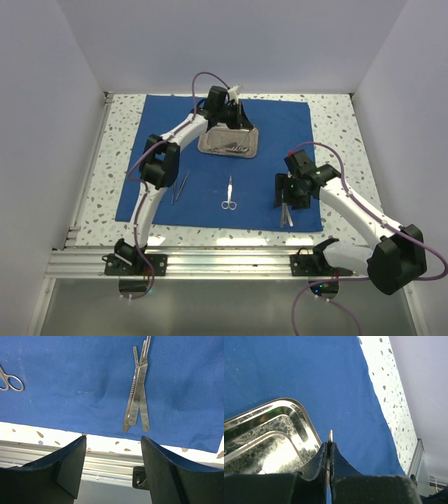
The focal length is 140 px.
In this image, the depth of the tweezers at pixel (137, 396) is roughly 0.189 metres.
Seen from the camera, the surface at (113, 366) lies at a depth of 0.171 metres.
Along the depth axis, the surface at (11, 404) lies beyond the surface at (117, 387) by 0.055 metres.
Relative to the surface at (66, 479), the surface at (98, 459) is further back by 0.212 metres.
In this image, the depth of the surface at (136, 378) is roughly 0.175 metres.
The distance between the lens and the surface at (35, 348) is 0.174 metres.
